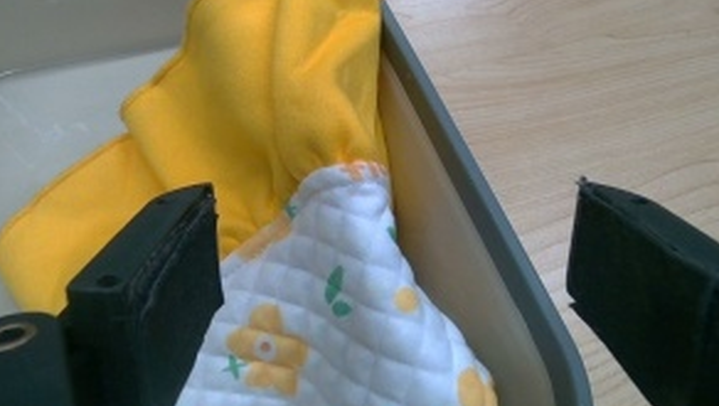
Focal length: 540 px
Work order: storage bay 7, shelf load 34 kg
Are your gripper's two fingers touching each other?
No, they're apart
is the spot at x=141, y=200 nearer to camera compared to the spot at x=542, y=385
nope
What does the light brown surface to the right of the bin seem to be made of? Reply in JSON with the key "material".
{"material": "wood or wood-effect laminate"}
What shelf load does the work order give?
34 kg
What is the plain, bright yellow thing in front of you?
A piece of cloth
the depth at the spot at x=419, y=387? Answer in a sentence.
The photo places the spot at x=419, y=387 at a depth of 142 mm.
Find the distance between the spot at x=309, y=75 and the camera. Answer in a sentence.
The estimated depth of the spot at x=309, y=75 from the camera is 156 mm.
